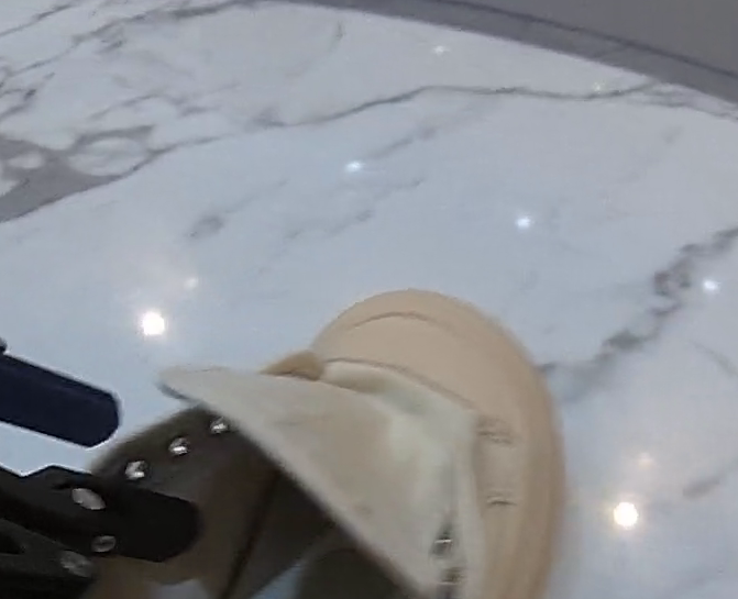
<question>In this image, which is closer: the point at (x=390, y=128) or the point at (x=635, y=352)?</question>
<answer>point at (x=635, y=352)</answer>
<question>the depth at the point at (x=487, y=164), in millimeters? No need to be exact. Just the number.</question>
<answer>454</answer>
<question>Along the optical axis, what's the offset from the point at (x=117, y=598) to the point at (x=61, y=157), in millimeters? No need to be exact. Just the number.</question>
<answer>293</answer>
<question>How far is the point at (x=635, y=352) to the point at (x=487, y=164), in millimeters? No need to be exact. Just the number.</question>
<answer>151</answer>
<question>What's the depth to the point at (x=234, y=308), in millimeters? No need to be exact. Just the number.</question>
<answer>375</answer>
